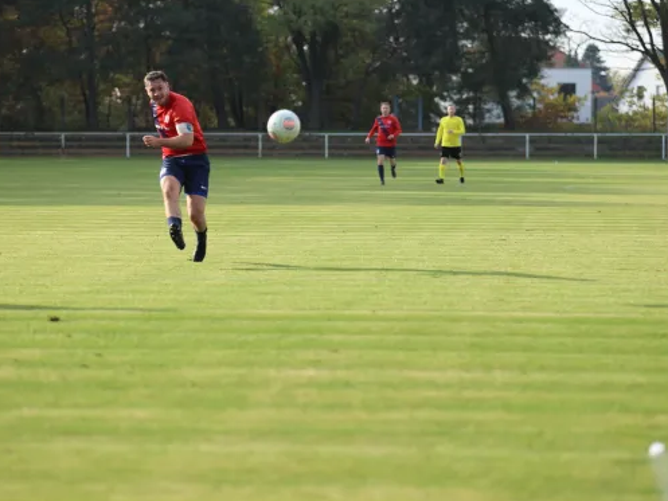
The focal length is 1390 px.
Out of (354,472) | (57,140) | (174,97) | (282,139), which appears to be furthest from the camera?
(57,140)

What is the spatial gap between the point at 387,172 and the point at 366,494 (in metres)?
34.4

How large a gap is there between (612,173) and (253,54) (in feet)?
86.7

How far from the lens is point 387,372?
22.7 feet

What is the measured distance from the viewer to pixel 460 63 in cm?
6250

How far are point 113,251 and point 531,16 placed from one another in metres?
50.1

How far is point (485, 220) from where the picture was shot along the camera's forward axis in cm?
1888

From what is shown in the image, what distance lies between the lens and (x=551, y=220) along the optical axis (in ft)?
62.3

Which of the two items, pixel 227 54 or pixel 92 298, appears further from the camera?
pixel 227 54

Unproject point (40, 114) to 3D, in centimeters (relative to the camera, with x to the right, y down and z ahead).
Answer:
(-1364, -632, 6447)

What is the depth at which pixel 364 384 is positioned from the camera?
6.59 meters

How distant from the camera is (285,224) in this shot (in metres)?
18.2

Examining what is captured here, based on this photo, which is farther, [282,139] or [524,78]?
[524,78]

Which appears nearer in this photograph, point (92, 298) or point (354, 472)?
point (354, 472)

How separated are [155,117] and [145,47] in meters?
50.1

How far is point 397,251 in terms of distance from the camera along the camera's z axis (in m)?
14.1

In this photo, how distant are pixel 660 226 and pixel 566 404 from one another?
1241 centimetres

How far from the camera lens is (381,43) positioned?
63.0 m

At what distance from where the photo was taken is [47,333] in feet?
26.9

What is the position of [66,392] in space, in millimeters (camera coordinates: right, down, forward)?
(-1229, 654, 6357)

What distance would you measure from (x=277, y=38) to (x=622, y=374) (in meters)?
59.1

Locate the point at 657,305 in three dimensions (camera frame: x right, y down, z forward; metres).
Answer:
(2.24, 0.38, 9.63)

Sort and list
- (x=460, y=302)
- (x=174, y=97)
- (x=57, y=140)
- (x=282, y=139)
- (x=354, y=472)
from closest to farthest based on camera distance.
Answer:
(x=354, y=472) < (x=460, y=302) < (x=174, y=97) < (x=282, y=139) < (x=57, y=140)
